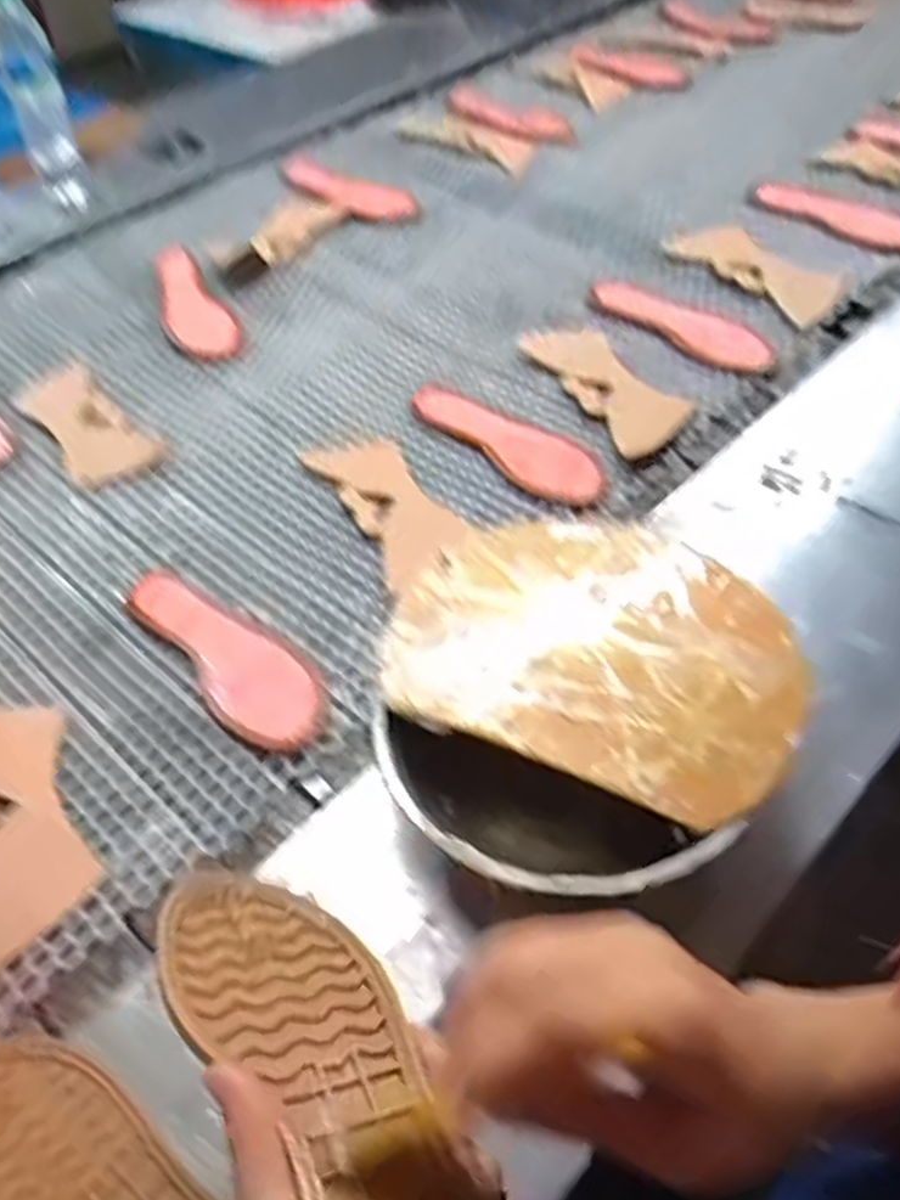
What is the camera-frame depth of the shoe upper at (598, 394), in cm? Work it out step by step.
Edge pixels: (529, 333), (671, 440)
Actual size parallel to the image plane ≈ 17.6 cm
Size in the image = sqrt((671 - 529)^2 + (440 - 333)^2) = 178 px
Focal length ≈ 860 px
Depth = focal length * actual size / size in the image = 860 * 17.6 / 178 = 85.0 cm
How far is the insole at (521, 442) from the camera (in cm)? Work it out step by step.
Edge pixels: (411, 406), (606, 492)
Actual size parallel to the image plane ≈ 20.0 cm
Size in the image = sqrt((606 - 411)^2 + (492 - 406)^2) = 213 px
Depth = focal length * actual size / size in the image = 860 * 20.0 / 213 = 80.8 cm
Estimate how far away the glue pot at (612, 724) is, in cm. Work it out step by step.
Edge pixels: (379, 707), (811, 707)
Actual size parallel to the image plane ≈ 26.6 cm
Size in the image = 811 - 379 = 432 px
Depth = focal length * actual size / size in the image = 860 * 26.6 / 432 = 53.0 cm
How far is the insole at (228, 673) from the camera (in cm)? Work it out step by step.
Edge pixels: (146, 574), (314, 742)
Actual size parallel to the image plane ≈ 18.0 cm
Size in the image = sqrt((314 - 146)^2 + (742 - 574)^2) = 238 px
Depth = focal length * actual size / size in the image = 860 * 18.0 / 238 = 65.0 cm
